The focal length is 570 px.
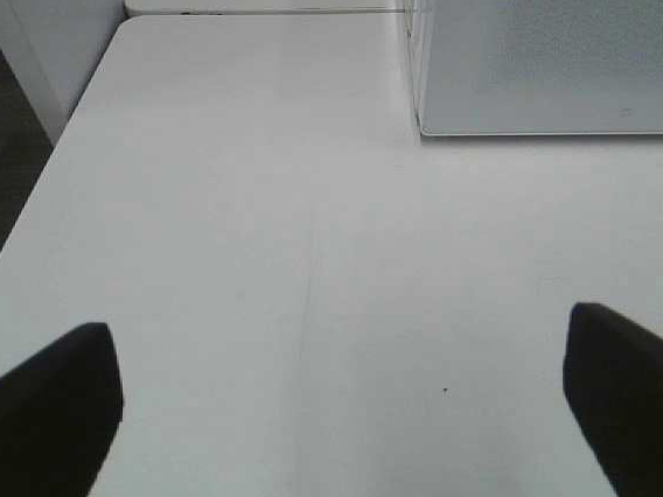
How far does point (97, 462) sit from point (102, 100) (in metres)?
0.565

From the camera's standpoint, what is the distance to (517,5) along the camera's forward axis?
0.417 metres

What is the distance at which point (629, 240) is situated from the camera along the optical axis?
45.7 cm

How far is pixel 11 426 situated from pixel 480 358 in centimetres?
35.0

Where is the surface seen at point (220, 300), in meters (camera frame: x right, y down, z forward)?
(-0.084, 0.039, 0.442)

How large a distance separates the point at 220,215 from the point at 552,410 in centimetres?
29.8

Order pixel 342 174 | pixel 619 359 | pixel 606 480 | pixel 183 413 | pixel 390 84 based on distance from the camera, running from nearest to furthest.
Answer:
pixel 619 359
pixel 606 480
pixel 183 413
pixel 342 174
pixel 390 84

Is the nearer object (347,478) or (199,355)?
(347,478)

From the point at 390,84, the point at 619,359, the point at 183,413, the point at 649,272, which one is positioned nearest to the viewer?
the point at 619,359

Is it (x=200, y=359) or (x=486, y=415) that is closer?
(x=486, y=415)

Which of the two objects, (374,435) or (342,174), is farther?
(342,174)

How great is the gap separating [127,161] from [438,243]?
30.0 centimetres

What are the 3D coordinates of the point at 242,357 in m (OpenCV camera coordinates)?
(-0.062, 0.076, 0.412)

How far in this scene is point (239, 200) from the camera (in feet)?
1.664

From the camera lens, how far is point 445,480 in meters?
0.354

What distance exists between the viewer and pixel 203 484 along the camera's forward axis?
36.1 cm

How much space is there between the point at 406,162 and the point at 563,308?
0.189 meters

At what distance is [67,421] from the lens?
10.3cm

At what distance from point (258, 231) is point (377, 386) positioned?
0.550 feet

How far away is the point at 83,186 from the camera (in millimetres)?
527

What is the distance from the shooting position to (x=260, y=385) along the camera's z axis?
0.398 m

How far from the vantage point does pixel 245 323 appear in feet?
1.407

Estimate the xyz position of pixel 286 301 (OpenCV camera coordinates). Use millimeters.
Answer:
(-34, 40, 438)
